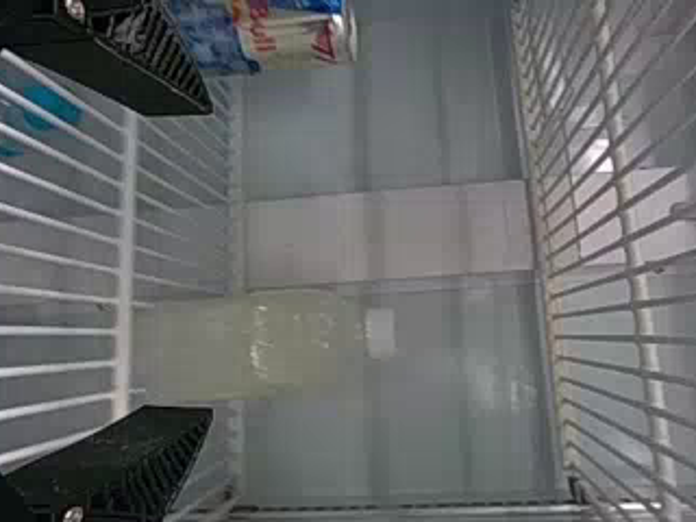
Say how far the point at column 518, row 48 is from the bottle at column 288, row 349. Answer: 35.0 cm
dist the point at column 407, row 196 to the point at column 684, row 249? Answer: 24.3 cm
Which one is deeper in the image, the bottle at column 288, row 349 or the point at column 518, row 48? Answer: the point at column 518, row 48
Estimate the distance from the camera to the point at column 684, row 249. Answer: 37.9 cm
